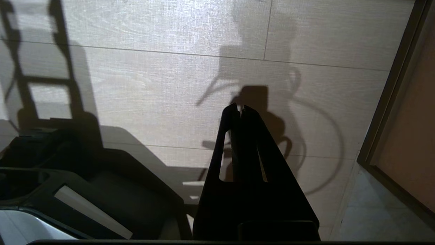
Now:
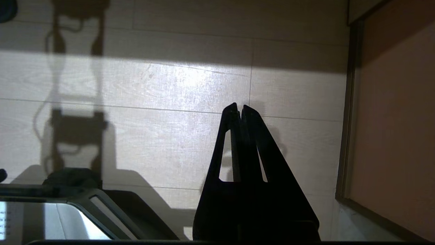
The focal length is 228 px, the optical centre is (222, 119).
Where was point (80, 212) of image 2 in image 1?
[37, 217]
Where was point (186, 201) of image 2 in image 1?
[185, 161]
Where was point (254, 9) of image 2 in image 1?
out of view
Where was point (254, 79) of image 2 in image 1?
[276, 6]
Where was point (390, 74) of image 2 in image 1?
out of view
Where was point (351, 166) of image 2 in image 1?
[387, 130]
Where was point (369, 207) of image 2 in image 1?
[400, 183]
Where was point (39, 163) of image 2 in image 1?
[5, 118]
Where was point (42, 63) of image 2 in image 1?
out of view
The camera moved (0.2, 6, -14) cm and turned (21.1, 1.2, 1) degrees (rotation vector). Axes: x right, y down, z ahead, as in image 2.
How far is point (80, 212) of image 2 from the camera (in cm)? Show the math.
Match in image 1: (37, 217)
Lens distortion: small
Without the rotation = (37, 217) rotated by (-21.1, -1.2, -1) degrees = (-24, 351)
Disparity in y = 351 − 212 = 139 px
Pixels from centre = 351 − 119 = 232 px
Depth = (focal length × move down − pixels from centre × move ahead) / disparity = (228 × 6 − 232 × (-14)) / 139 = (1368 − (-3248)) / 139 = 4616 / 139 = 33.2 cm
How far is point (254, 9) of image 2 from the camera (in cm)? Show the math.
Match in image 1: out of view, so can't triangulate
Depth ≈ 58.6 cm
